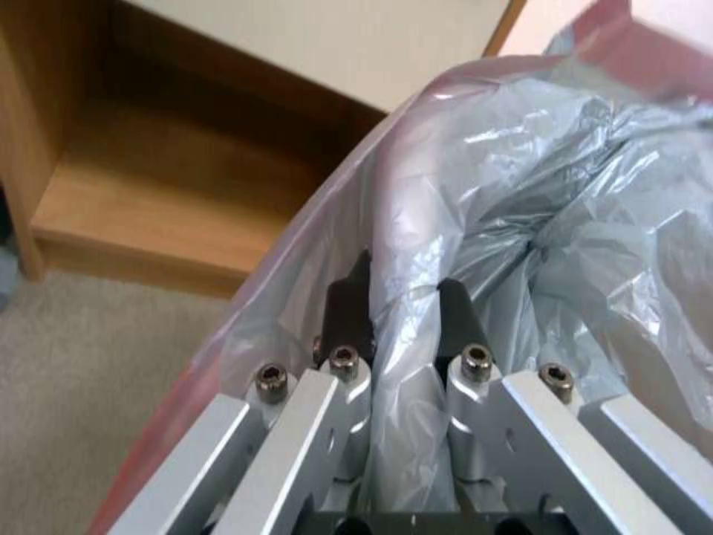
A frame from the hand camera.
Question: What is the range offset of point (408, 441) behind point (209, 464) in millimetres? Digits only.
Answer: 21

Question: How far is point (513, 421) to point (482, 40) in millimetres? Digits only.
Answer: 291

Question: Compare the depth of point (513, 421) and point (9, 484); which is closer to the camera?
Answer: point (513, 421)

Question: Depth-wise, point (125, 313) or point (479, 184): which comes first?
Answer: point (479, 184)

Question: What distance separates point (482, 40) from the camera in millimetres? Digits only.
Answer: 303

